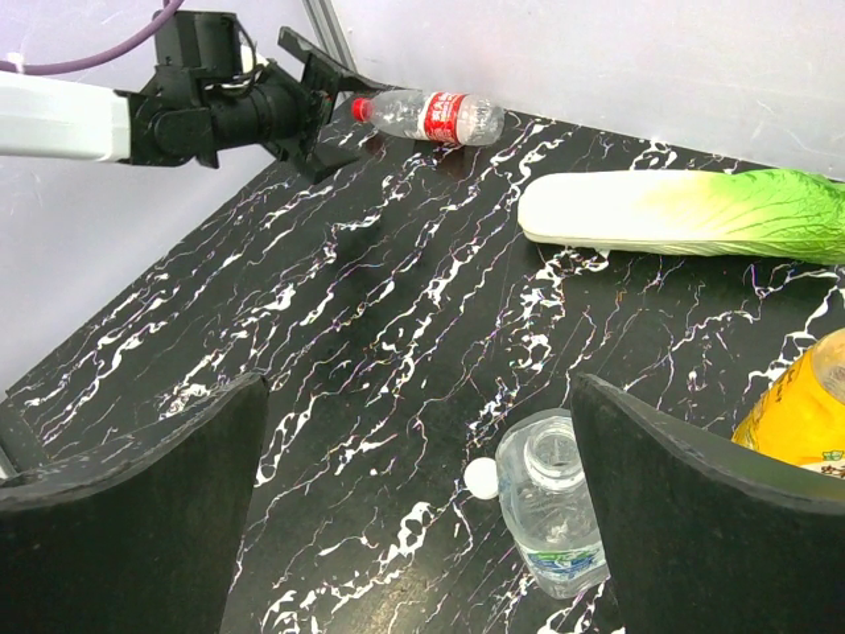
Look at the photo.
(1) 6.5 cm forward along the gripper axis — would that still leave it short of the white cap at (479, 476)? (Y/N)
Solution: Y
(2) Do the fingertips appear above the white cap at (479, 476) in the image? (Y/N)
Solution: Y
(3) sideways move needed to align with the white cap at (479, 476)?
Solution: Right by 4 cm
